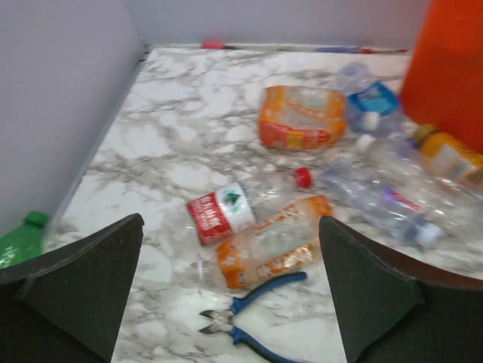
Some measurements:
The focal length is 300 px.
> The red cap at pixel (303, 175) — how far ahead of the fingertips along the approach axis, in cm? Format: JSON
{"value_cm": 20.8}
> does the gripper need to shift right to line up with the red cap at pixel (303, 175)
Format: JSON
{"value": true}
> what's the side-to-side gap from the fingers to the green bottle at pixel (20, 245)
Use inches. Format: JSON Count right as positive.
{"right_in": -12.8}
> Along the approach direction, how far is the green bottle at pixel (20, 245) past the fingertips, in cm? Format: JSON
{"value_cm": 13.0}
